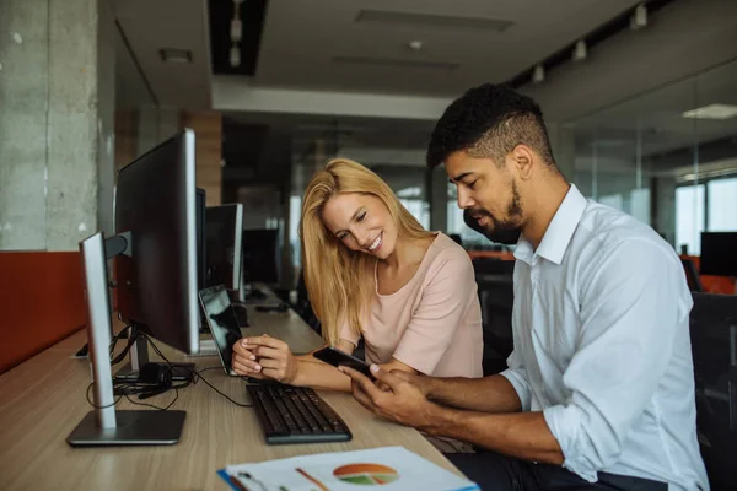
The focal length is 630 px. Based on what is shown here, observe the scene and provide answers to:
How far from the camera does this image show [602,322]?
1.12m

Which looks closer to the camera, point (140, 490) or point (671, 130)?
point (140, 490)

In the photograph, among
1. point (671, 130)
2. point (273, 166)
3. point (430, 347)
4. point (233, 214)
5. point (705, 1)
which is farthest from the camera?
point (273, 166)

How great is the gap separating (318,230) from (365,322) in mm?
346

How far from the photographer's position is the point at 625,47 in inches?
237

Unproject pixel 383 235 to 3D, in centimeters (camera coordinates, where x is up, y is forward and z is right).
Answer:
(3, 189, 5)

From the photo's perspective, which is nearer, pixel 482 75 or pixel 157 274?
pixel 157 274

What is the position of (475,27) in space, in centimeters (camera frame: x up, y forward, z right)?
(194, 559, 95)

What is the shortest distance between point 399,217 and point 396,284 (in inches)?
8.1

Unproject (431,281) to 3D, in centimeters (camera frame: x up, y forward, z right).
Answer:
(-10, 177, 18)

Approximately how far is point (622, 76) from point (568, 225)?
5706 mm

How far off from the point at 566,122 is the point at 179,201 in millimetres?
7863

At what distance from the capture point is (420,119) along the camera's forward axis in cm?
836

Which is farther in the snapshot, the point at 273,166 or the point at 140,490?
the point at 273,166

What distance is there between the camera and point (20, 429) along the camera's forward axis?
121 centimetres

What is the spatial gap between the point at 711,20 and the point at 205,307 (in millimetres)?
5127

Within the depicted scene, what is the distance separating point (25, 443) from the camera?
1.11 m

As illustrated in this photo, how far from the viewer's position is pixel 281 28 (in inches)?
224

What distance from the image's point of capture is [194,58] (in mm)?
5816

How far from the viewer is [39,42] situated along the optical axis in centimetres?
360

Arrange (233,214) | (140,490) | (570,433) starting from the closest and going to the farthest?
(140,490) < (570,433) < (233,214)

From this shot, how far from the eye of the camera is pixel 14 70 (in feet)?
11.5

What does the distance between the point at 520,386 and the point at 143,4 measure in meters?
4.10
